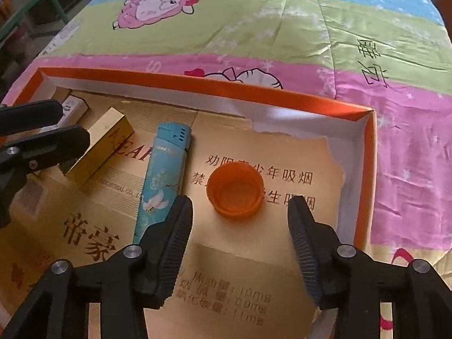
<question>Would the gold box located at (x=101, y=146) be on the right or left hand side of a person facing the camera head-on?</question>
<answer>right</answer>
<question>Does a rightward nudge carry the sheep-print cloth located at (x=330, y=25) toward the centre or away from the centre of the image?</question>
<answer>away from the centre</answer>
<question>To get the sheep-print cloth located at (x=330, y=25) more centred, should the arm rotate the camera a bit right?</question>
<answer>yes</answer>
